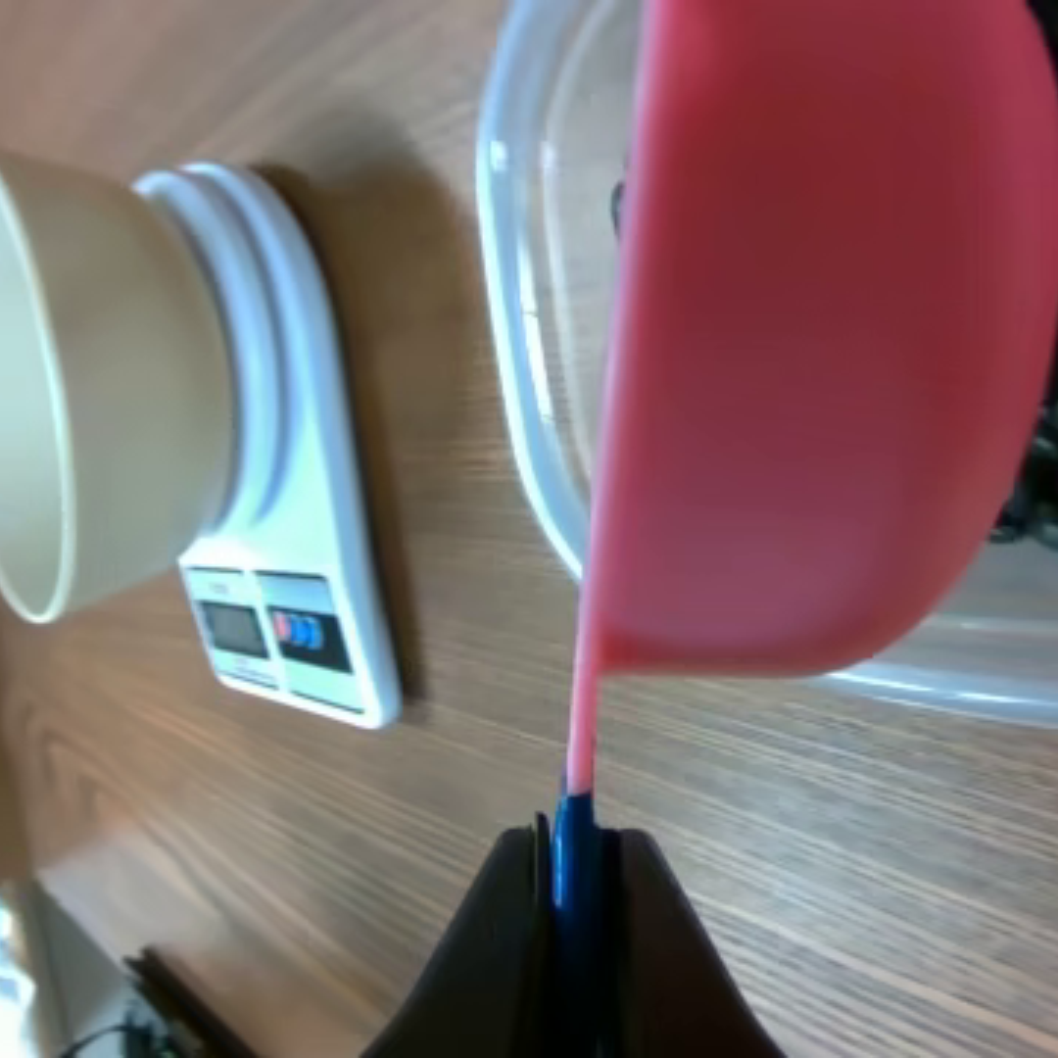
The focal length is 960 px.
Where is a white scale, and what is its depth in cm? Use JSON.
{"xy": [280, 568], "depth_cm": 37.2}
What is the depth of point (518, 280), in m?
0.17
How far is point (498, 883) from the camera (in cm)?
7.9
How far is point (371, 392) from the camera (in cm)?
34.2
